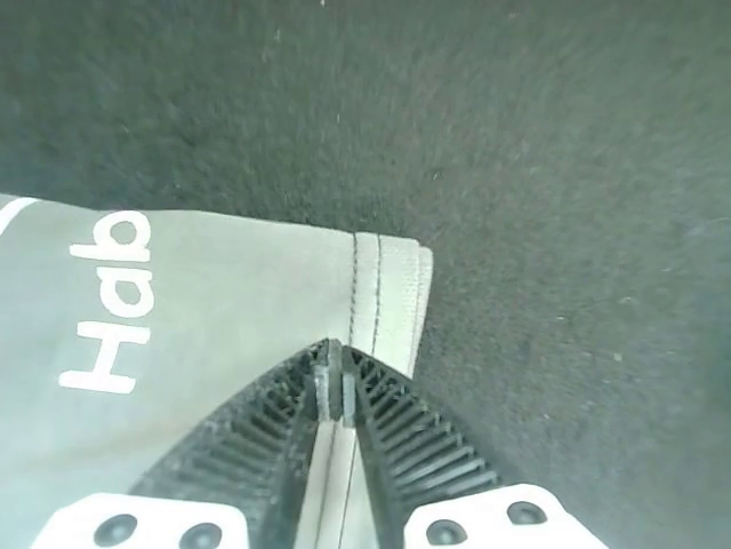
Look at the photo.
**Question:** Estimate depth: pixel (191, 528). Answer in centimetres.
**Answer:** I'd estimate 7.3 centimetres.

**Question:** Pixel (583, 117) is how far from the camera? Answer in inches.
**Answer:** 6.4 inches, roughly.

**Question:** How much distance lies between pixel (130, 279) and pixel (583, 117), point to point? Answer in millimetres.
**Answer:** About 148 millimetres.

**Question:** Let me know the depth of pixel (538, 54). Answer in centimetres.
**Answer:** Estimated at 16.1 centimetres.

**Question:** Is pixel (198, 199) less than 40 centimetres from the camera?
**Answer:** yes

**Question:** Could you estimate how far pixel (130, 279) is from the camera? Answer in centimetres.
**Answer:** Maybe 15.9 centimetres.

